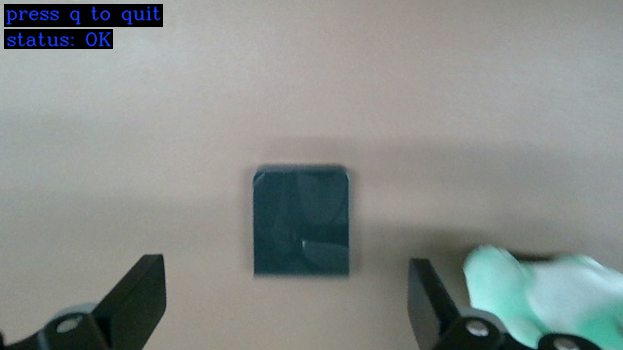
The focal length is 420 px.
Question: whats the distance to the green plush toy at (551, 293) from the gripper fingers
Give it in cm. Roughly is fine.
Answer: Approximately 18 centimeters

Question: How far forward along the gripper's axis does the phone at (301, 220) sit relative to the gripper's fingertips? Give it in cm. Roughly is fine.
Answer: Approximately 16 centimeters

